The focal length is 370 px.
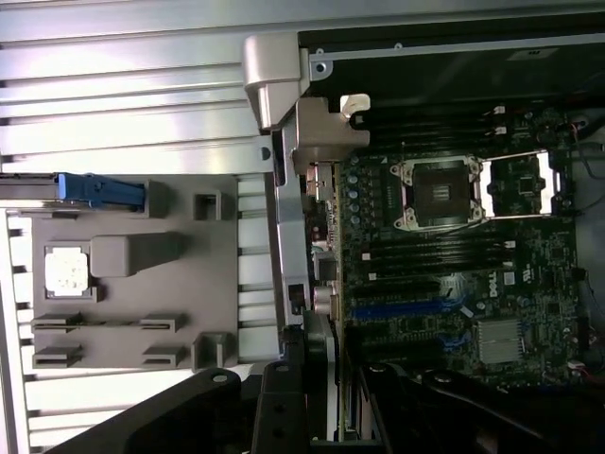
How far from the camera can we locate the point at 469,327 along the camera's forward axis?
0.390 metres

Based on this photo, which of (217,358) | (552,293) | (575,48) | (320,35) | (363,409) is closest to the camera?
(363,409)

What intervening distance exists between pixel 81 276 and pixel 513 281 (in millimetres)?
450

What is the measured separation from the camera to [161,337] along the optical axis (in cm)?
39.8

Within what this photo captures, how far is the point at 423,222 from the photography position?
0.384 metres

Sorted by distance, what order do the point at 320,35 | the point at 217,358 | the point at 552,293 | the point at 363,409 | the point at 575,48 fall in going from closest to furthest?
the point at 363,409
the point at 320,35
the point at 575,48
the point at 217,358
the point at 552,293

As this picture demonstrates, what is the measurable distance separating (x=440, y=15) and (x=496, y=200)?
0.206 metres

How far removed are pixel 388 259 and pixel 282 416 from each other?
1.035ft

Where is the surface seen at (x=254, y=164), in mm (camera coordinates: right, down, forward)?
(-50, -73, 400)

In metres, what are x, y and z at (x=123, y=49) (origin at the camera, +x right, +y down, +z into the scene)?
(-0.191, -0.195, 0.396)

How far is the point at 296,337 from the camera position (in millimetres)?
142

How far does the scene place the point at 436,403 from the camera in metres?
0.099

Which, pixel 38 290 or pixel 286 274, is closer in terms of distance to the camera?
pixel 286 274

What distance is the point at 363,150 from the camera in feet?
1.247

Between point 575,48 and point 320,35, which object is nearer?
point 320,35

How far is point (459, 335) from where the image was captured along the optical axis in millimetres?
390

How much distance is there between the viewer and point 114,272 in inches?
10.13

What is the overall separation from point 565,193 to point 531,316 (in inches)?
5.29

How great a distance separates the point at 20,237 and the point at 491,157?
51.0cm

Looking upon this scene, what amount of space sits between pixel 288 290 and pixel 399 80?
0.622ft

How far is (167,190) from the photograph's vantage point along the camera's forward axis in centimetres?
39.5

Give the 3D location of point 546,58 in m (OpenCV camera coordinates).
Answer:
(0.186, -0.132, 0.279)
